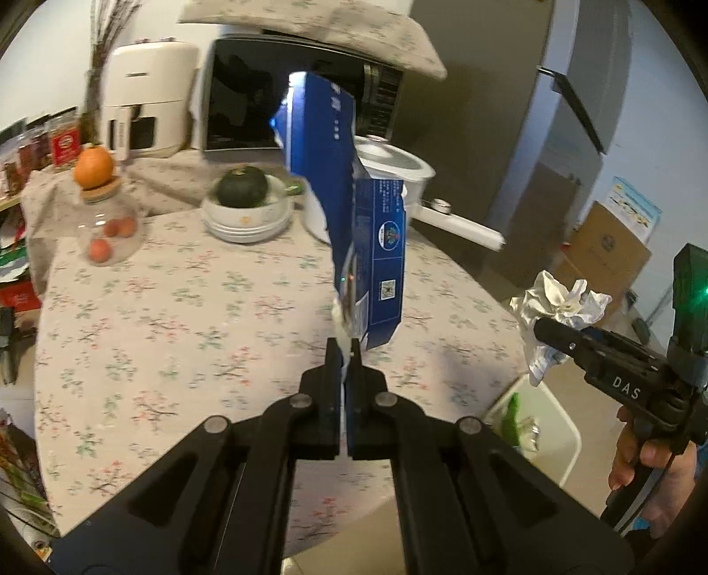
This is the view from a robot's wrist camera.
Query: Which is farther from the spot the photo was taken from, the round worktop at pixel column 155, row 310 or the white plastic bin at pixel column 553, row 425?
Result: The white plastic bin.
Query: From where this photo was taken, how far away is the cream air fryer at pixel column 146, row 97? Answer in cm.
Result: 35.8 centimetres.
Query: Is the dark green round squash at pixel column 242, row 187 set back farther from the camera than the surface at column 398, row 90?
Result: No.
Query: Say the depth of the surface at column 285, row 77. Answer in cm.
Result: 41.7 centimetres.
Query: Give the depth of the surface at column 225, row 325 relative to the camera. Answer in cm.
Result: 32.2 centimetres.
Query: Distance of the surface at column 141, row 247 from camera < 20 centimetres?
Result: No.
